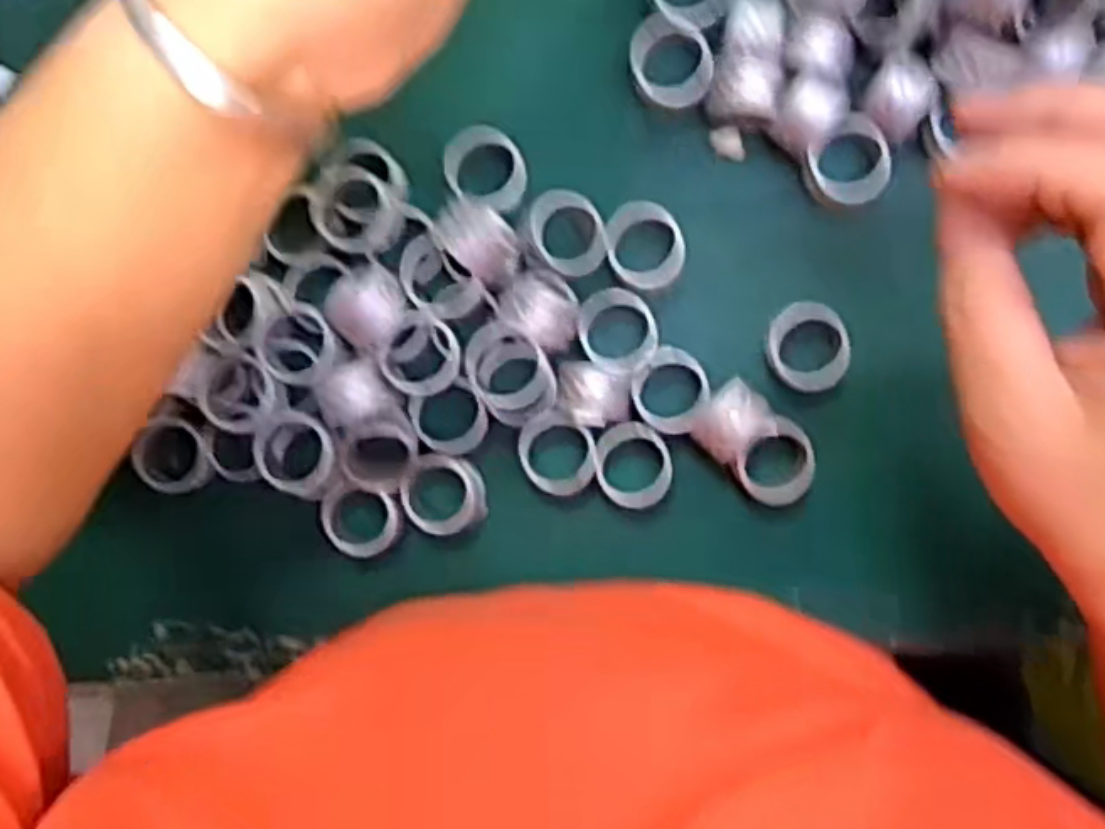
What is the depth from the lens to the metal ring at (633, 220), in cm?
36.8
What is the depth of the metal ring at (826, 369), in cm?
36.3
